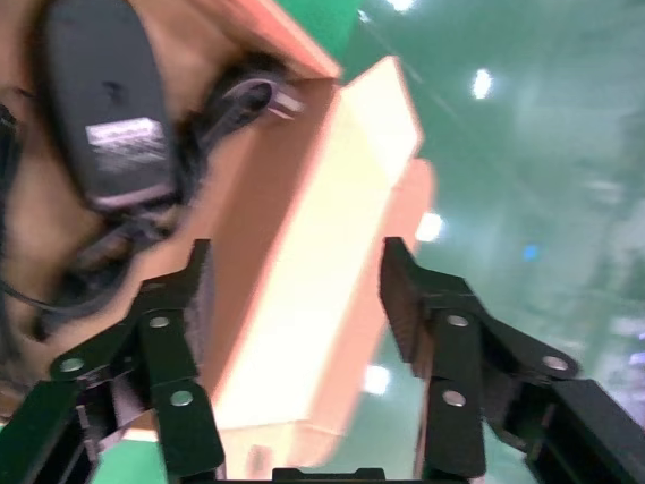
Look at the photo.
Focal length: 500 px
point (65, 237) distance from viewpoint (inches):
9.4
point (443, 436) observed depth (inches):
3.4
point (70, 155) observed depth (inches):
8.8
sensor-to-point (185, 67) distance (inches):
10.8
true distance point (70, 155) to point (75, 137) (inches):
0.4
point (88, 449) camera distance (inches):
3.7
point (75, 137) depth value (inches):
8.7
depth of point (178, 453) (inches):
3.1
